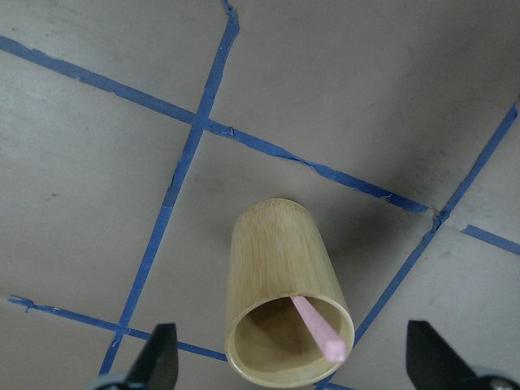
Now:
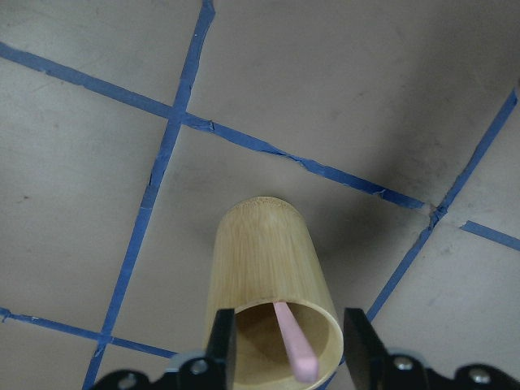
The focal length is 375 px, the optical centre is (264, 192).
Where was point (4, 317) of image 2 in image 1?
[27, 307]
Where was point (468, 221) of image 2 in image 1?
[469, 225]
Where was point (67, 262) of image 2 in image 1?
[90, 257]
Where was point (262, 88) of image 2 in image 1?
[281, 98]
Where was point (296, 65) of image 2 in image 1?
[313, 77]
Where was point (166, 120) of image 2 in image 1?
[189, 126]
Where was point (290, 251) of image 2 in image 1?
[305, 250]
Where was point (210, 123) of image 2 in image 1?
[230, 129]
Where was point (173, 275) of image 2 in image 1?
[189, 271]
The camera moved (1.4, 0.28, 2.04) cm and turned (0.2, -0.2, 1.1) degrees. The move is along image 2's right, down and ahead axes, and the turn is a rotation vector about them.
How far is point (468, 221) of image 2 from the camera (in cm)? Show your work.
In image 1: (469, 225)
Lens distortion: small
Corrected for the turn = (469, 225) rotated by (-0.2, 0.2, -1.1) degrees = (471, 222)
Shift in x = 471 - 468 = 3 px, too small to triangulate
Depth ≈ 33.2 cm
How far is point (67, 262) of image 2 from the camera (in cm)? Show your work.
In image 1: (90, 257)
Lens distortion: small
Corrected for the turn = (90, 257) rotated by (-0.2, 0.2, -1.1) degrees = (93, 262)
Shift in x = 93 - 67 = 26 px
Pixels from centre = 93 - 264 = -171 px
Depth = (focal length × move right - pixels from centre × move ahead) / shift = (375 × 1.4 - (-171) × 2.04) / 26 = (525 - (-348.84)) / 26 = 873.84 / 26 = 33.6 cm
